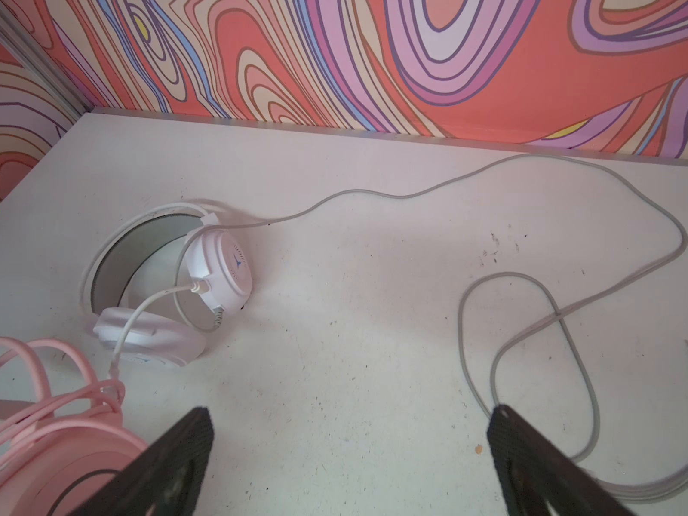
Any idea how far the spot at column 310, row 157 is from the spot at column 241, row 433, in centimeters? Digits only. 37.3
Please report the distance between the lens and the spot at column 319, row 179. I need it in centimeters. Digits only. 45.3
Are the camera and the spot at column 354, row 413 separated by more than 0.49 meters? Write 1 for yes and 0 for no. 0
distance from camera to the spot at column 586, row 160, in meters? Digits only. 0.408
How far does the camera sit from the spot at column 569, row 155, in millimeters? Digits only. 423
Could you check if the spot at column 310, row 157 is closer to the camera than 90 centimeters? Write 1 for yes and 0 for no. 1
